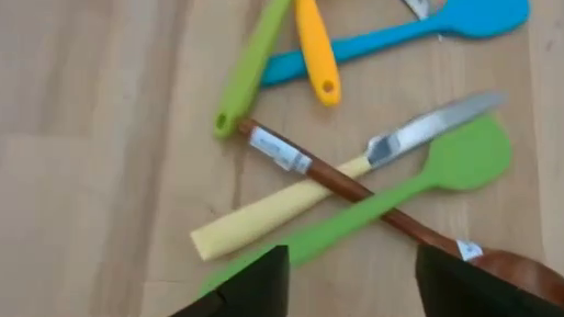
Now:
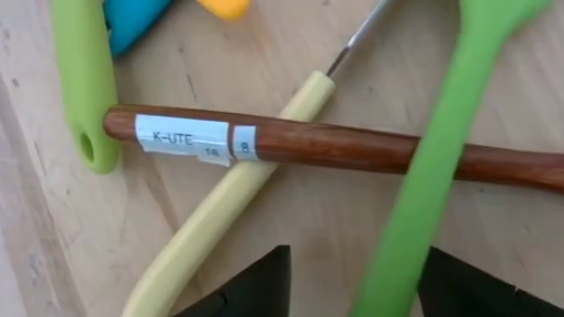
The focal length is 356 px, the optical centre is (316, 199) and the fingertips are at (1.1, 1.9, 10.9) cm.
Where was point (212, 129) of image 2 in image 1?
[290, 151]
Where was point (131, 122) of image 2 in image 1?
[254, 126]
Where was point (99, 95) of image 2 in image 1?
[244, 104]
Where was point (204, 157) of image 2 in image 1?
[277, 160]
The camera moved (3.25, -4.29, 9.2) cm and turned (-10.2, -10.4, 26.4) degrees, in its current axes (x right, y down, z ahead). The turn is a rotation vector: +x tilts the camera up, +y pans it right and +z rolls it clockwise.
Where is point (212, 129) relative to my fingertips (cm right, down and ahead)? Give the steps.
In image 1: (290, 151)
Lens distortion: small
Without the rotation = (290, 151) rotated by (10.2, 10.4, -26.4) degrees = (319, 89)
Shift in x = 319 - 212 = 107 px
Pixels from centre = 319 - 316 = 3 px
Depth = (focal length * move right - pixels from centre * move ahead) / shift = (356 * 3.25 - 3 * 9.2) / 107 = (1157 - 27.6) / 107 = 1129.4 / 107 = 10.6 cm
Right of the camera = (x - centre x) * depth / focal length = (212 - 316) * 10.6 / 356 = -3.1 cm
Down from the camera = (y - centre y) * depth / focal length = (129 - 199) * 10.6 / 356 = -2.1 cm
From the fingertips = (right, down, depth) - fingertips = (-3.1, -2.1, 10.6) - (1.1, 1.9, 10.9) = (-4.2, -4.0, -0.3) cm
Would closing now pinch that exact spot? no
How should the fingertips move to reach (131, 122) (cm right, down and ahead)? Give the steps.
In image 1: (254, 126)
Lens distortion: small
Without the rotation = (254, 126) rotated by (10.2, 10.4, -26.4) degrees = (275, 84)
Shift in x = 275 - 131 = 144 px
Pixels from centre = 275 - 316 = -41 px
Depth = (focal length * move right - pixels from centre * move ahead) / shift = (356 * 3.25 - (-41) * 9.2) / 144 = (1157 - (-377.2)) / 144 = 1534.2 / 144 = 10.7 cm
Right of the camera = (x - centre x) * depth / focal length = (131 - 316) * 10.7 / 356 = -5.6 cm
Down from the camera = (y - centre y) * depth / focal length = (122 - 199) * 10.7 / 356 = -2.3 cm
From the fingertips = (right, down, depth) - fingertips = (-5.6, -2.3, 10.7) - (1.1, 1.9, 10.9) = (-6.7, -4.2, -0.2) cm
Would closing now pinch that exact spot? no
